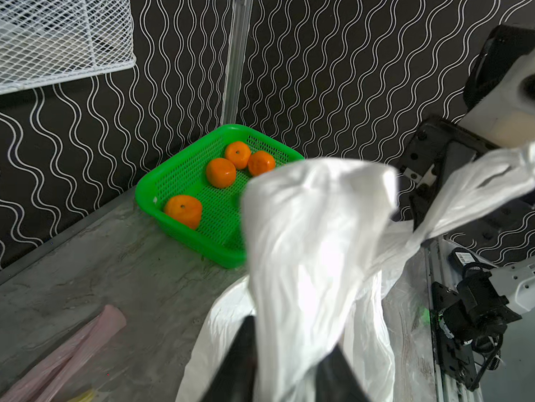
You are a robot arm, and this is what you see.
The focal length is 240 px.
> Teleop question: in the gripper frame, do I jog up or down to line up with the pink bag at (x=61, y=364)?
Shift down.
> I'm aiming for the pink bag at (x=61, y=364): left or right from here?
Left!
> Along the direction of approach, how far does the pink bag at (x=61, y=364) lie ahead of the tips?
Close to 12.8 cm.
